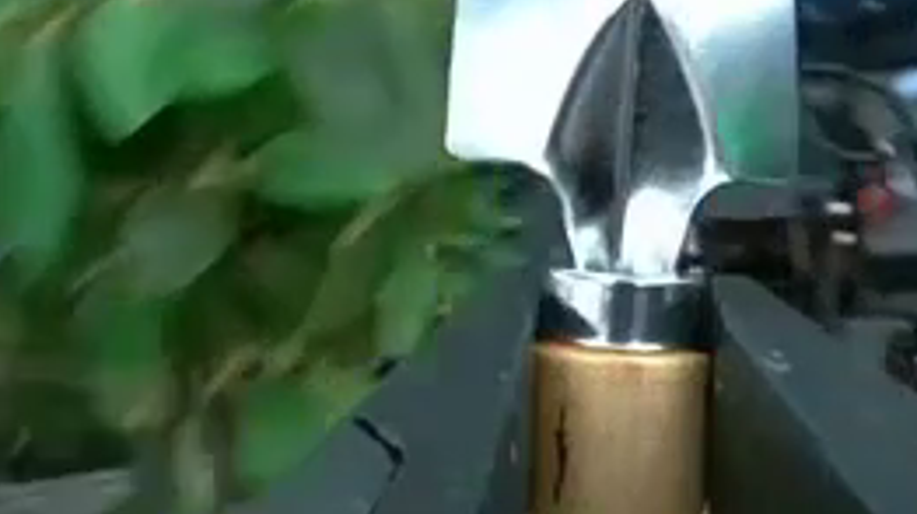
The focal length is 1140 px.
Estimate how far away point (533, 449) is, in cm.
9.9
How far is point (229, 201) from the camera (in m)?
0.233
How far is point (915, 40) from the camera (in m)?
1.399
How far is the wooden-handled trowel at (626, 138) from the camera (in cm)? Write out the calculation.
Actual span ≈ 3.3 cm
Endpoints: (449, 138), (796, 138)
Apparent span = 796 − 449 = 347 px
Distance = focal length × actual span / apparent span = 1140 × 3.3 / 347 = 10.8 cm
